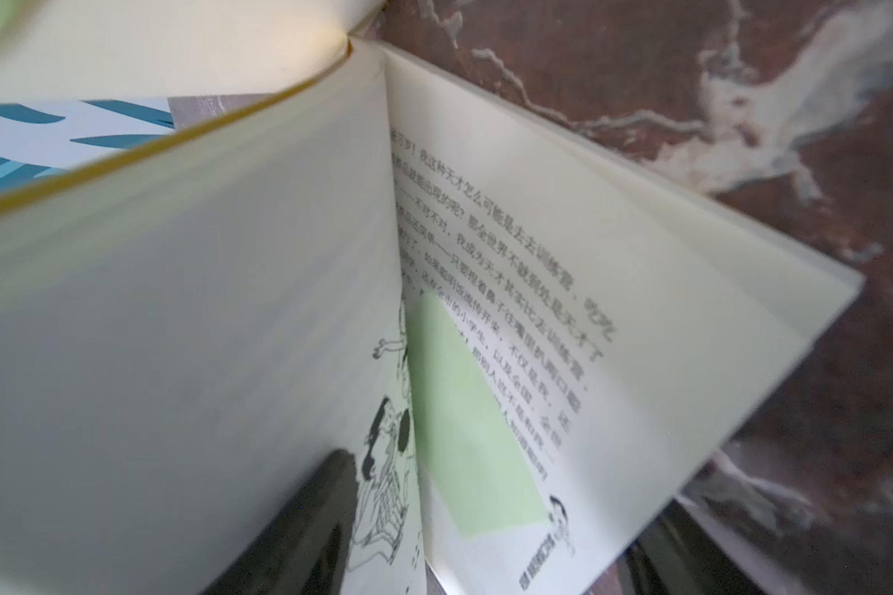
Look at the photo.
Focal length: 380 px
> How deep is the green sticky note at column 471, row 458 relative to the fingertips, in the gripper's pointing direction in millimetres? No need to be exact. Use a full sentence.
Measured along the approach axis, the fingertips are short of the green sticky note at column 471, row 458 by 29 millimetres.
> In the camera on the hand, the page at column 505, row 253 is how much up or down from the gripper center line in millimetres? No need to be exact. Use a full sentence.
In the wrist view, the vertical jog that puts the tool tip in line with the page at column 505, row 253 is 42 millimetres up.
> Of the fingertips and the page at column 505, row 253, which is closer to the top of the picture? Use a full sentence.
The page at column 505, row 253 is nearer the top of the picture than the fingertips.
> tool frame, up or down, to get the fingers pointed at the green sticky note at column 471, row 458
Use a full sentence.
To aim directly at the green sticky note at column 471, row 458, the end effector must shift, in its own frame, down.
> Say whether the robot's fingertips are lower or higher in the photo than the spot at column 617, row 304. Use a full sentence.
The robot's fingertips are lower in the photo.
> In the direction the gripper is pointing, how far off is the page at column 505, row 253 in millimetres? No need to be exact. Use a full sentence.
In the gripper's forward direction, the gap from the tips to the page at column 505, row 253 measures 30 millimetres.
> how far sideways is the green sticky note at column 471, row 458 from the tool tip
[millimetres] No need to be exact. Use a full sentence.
The lateral shift required before the jaws line up with the green sticky note at column 471, row 458 is 3 millimetres to the left.
